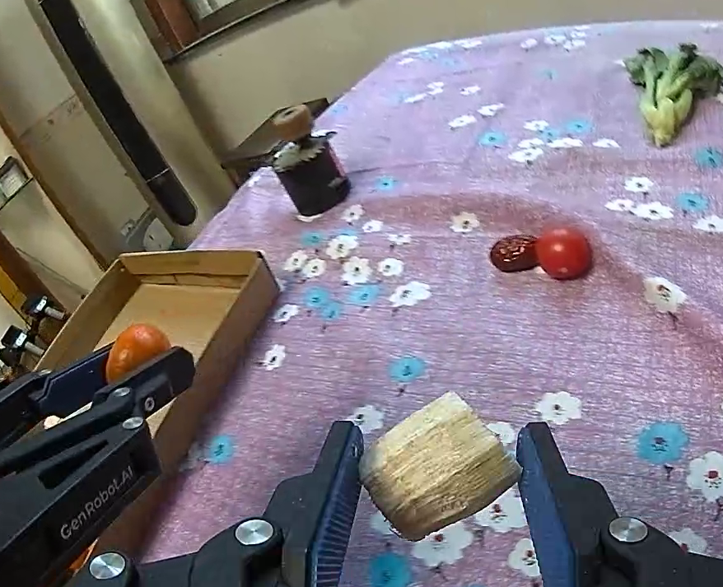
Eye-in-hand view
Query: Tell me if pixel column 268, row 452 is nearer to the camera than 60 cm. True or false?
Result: True.
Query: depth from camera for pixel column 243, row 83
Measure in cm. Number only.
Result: 185.5
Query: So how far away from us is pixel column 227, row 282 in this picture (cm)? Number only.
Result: 41.4
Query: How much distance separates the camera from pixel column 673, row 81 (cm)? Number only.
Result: 34.3
